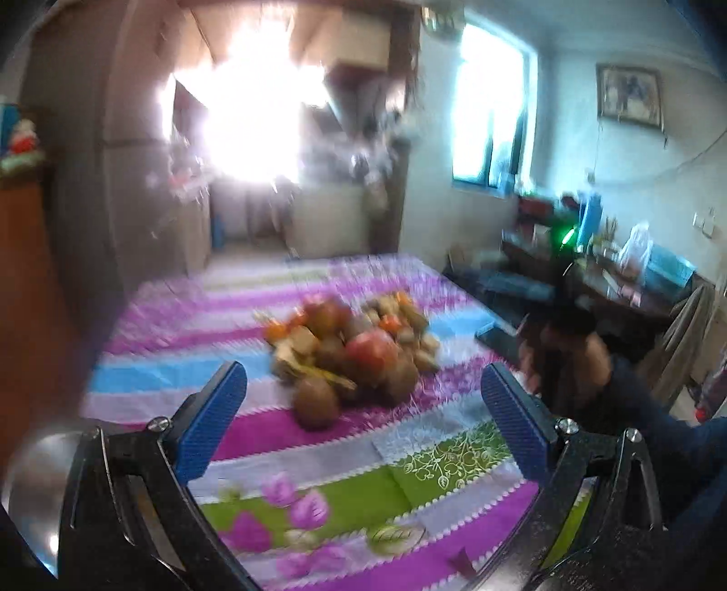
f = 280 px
Input: Camera-to-point 499,323 range? Give it in cm.
Output: 47
Input: Camera-to-point 135,180 range? Give it in cm.
Output: 73
Input: Camera-to-point 573,149 range? Give it in cm.
Output: 142
Input: Camera-to-point 211,238 range? Give it in cm.
Output: 253
